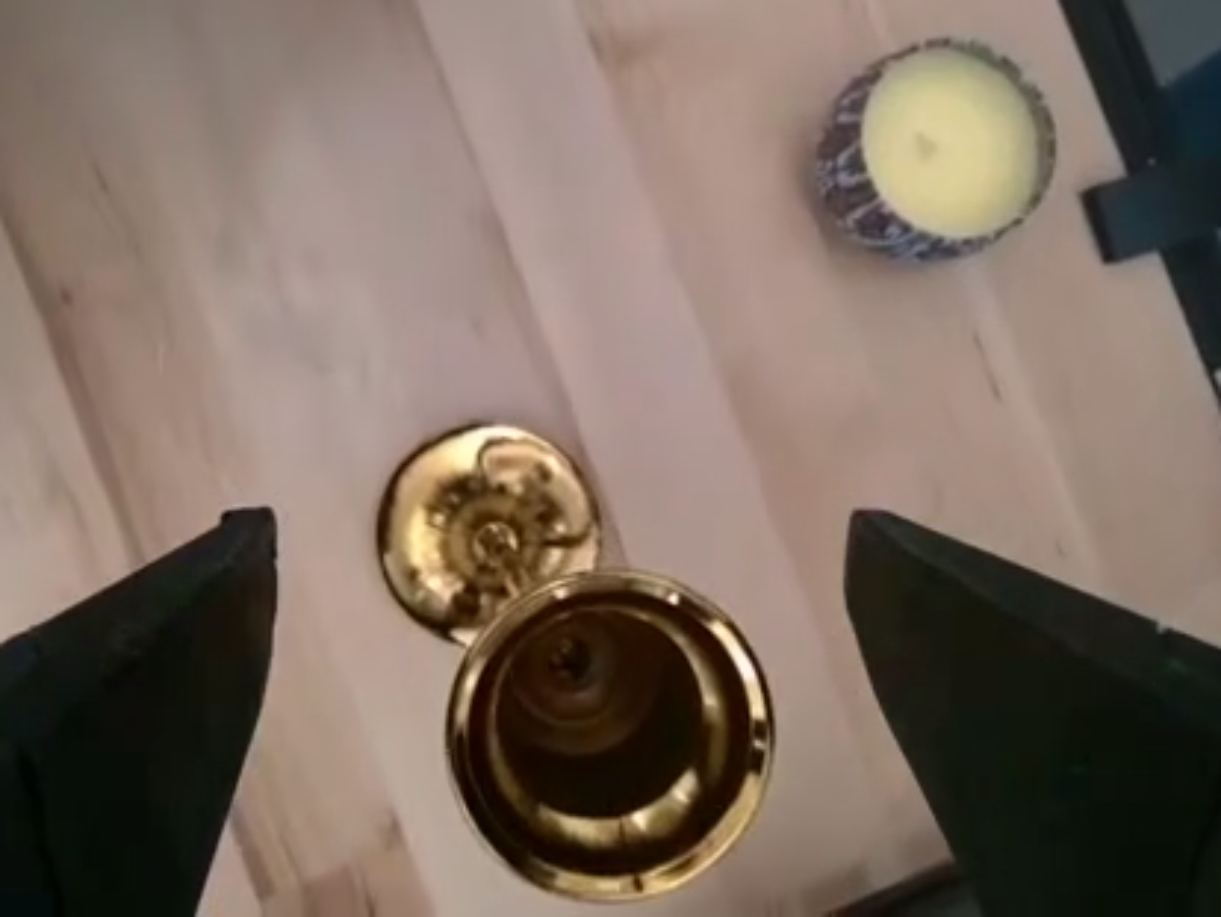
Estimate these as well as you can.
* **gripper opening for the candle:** 65 millimetres.
